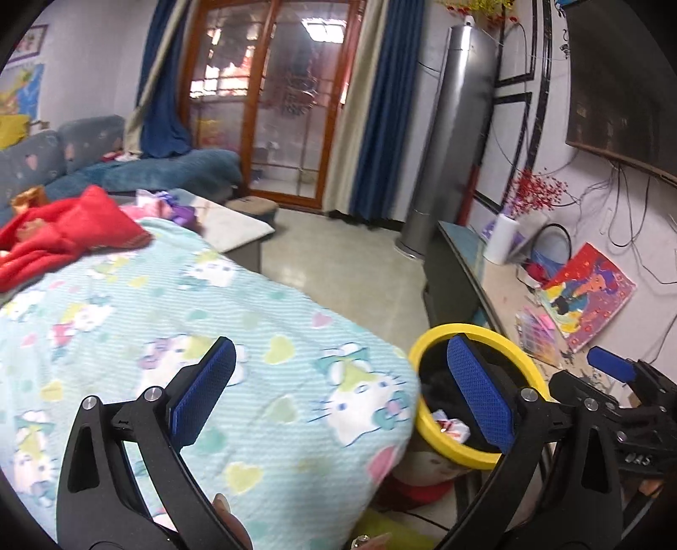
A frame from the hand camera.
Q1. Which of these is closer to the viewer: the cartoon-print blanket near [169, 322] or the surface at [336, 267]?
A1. The cartoon-print blanket near [169, 322] is nearer the lens.

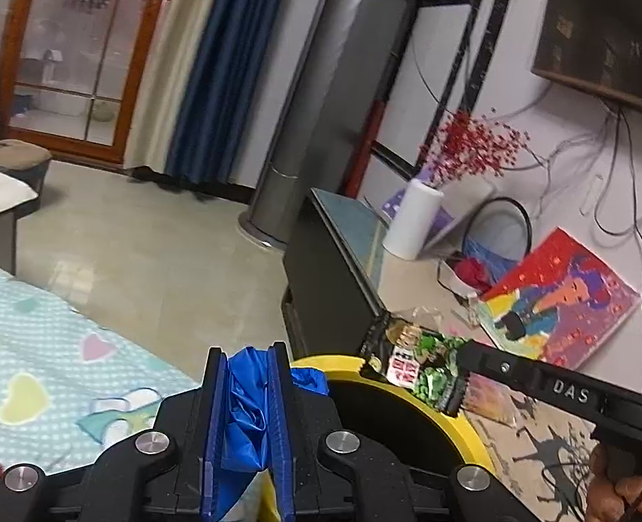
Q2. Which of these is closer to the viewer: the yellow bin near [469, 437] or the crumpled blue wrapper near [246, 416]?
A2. The crumpled blue wrapper is nearer the lens.

